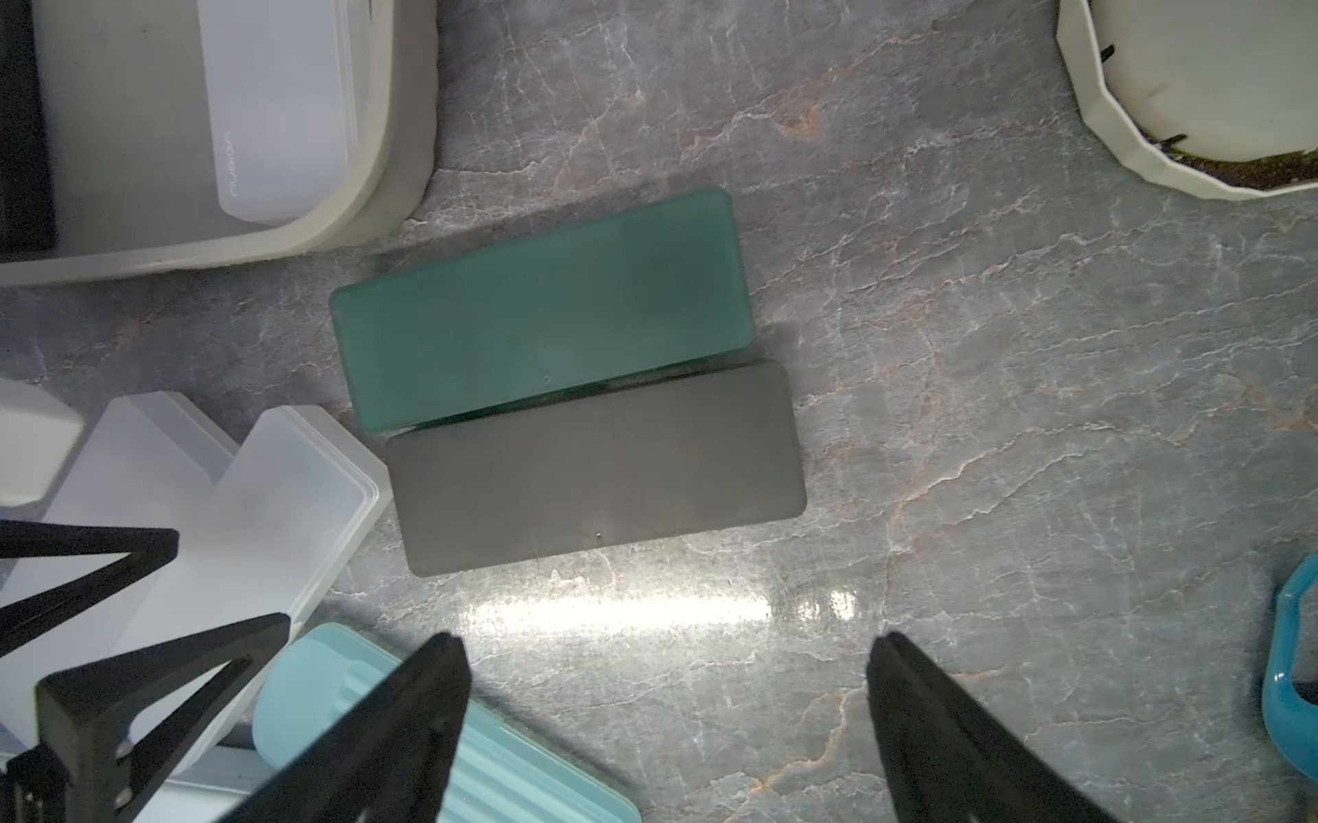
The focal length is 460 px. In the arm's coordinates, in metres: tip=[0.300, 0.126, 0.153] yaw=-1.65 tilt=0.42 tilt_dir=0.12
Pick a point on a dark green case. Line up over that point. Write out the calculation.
Dark green case: pixel (541, 313)
Spot straight below the gripper: (684, 509)
Offset right in the image ~ -0.065 m
Offset up in the image ~ 0.082 m
Image right, in the arm's axes = (cos(yaw), sin(yaw)) = (cos(-1.65), sin(-1.65)) = (-0.079, -0.997)
Image up, in the arm's axes = (-sin(yaw), cos(yaw)) = (0.997, -0.079)
Move = offset right * image right + offset up * image up = -0.065 * (-0.079, -0.997) + 0.082 * (0.997, -0.079) = (0.087, 0.058) m
Goal = tip + move = (0.300, 0.126) + (0.087, 0.058) = (0.387, 0.184) m
Distance to move = sqrt(0.087**2 + 0.058**2) = 0.105 m
Lined up already (within 0.02 m)? 0.105 >= 0.02, so no
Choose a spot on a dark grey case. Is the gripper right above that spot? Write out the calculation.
Dark grey case: pixel (598, 470)
Spot straight below the gripper: (684, 509)
Offset right in the image ~ -0.038 m
Offset up in the image ~ 0.016 m
Image right, in the arm's axes = (cos(yaw), sin(yaw)) = (cos(-1.65), sin(-1.65)) = (-0.079, -0.997)
Image up, in the arm's axes = (-sin(yaw), cos(yaw)) = (0.997, -0.079)
Move = offset right * image right + offset up * image up = -0.038 * (-0.079, -0.997) + 0.016 * (0.997, -0.079) = (0.019, 0.037) m
Goal = tip + move = (0.300, 0.126) + (0.019, 0.037) = (0.319, 0.163) m
Distance to move = sqrt(0.019**2 + 0.037**2) = 0.042 m
Lined up (within 0.02 m)? 0.042 >= 0.02, so no
